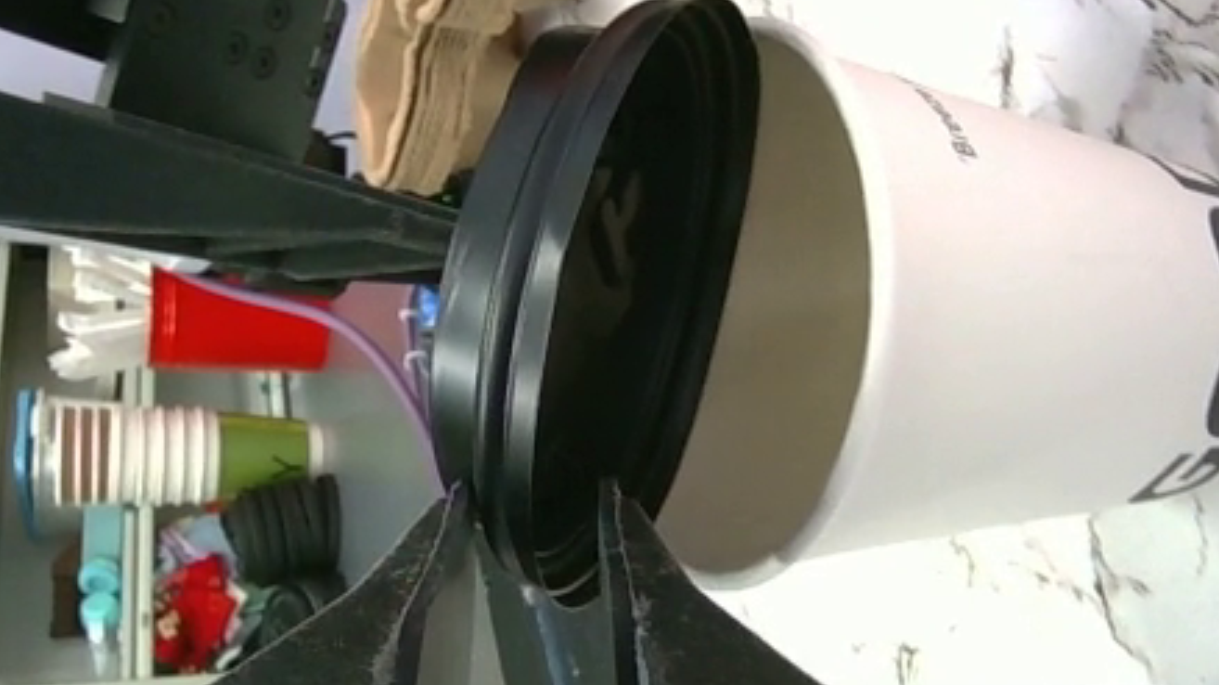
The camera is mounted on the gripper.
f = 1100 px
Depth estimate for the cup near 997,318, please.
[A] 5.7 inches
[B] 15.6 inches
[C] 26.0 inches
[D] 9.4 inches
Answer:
A
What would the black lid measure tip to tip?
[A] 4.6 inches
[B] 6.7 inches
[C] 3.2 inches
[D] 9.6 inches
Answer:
C
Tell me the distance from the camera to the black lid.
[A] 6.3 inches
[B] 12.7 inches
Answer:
A
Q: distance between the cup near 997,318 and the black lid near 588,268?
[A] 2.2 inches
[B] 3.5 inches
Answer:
A
